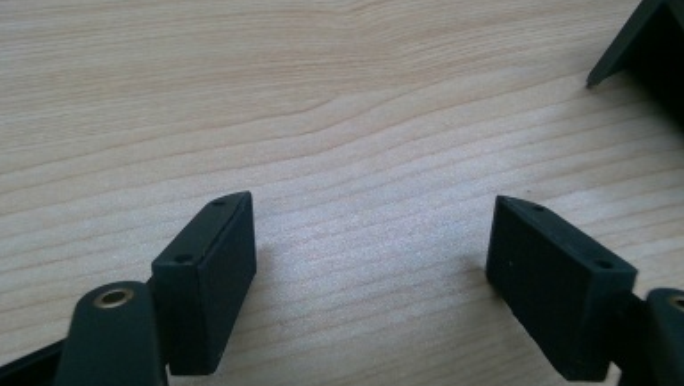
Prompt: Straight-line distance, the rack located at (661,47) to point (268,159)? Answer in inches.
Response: About 6.3 inches

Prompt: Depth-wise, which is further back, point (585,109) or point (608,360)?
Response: Point (585,109)

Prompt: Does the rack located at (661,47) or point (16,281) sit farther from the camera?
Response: The rack located at (661,47)

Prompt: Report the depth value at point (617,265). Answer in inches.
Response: About 2.5 inches

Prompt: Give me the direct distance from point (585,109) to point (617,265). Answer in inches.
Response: About 4.1 inches

